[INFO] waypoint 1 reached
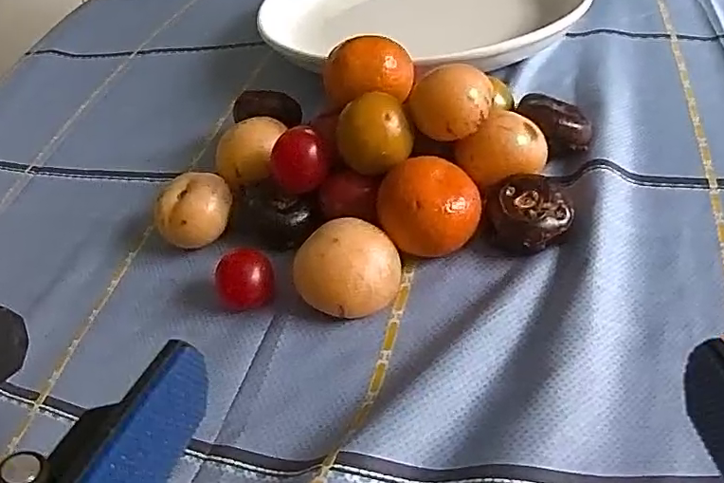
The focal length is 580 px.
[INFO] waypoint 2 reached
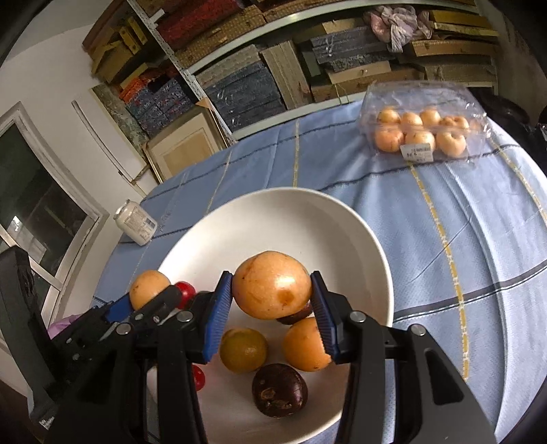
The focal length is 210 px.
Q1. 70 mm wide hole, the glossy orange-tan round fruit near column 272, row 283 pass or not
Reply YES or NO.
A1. YES

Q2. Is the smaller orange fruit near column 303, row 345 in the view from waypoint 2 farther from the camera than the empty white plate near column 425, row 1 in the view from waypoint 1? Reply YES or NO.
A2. NO

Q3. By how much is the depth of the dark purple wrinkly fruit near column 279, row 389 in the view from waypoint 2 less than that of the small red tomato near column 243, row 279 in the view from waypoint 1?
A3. 143 mm

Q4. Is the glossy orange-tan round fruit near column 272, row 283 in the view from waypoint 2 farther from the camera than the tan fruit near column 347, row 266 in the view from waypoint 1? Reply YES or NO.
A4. NO

